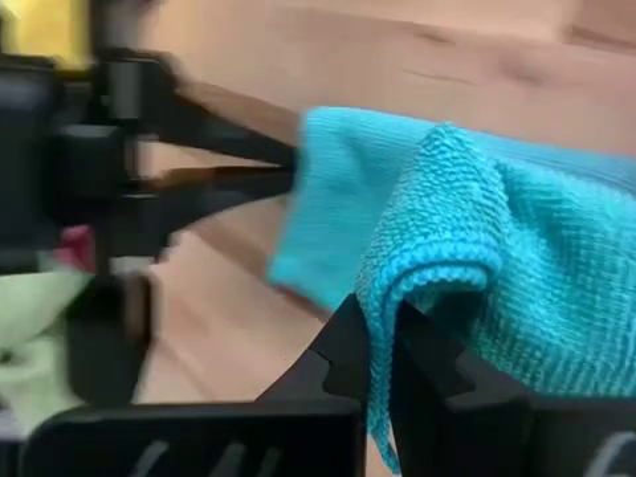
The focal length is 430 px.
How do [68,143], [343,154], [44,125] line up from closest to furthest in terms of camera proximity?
[44,125] → [68,143] → [343,154]

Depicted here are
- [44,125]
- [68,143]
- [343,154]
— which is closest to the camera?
[44,125]

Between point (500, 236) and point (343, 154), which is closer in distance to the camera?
point (500, 236)

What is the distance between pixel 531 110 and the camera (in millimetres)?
133

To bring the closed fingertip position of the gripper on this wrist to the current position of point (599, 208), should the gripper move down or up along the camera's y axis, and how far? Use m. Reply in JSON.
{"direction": "up", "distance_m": 0.026}

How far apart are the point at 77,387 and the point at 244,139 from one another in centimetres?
11.1

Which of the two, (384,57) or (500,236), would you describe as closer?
(500,236)

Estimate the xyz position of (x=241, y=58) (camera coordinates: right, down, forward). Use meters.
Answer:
(-0.038, -0.091, 0.219)

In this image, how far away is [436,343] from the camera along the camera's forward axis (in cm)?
7.5

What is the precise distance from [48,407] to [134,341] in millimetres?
298

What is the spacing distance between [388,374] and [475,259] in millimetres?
32

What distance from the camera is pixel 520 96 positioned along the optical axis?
0.442 ft

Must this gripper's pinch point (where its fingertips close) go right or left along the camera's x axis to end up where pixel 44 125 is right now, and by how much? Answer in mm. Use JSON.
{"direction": "left", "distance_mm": 73}

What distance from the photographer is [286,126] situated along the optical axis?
0.667 feet

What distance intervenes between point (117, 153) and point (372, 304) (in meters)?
0.102

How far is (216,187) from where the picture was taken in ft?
0.548

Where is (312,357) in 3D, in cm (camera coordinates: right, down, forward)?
(-0.1, 2.0, 7.1)

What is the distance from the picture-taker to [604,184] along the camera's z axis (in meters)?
0.118

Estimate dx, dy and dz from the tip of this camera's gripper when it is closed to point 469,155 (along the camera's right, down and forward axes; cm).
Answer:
(2.4, -4.1, 0.1)

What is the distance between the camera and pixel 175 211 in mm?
159

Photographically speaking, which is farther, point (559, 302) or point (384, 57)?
point (384, 57)

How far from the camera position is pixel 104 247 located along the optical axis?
149mm

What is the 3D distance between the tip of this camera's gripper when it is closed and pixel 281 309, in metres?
0.117

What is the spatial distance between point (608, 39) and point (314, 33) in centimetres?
11.3

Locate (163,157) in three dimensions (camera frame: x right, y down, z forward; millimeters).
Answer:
(-95, -50, 269)

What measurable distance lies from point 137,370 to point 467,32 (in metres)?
0.169

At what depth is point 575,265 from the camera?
0.343ft
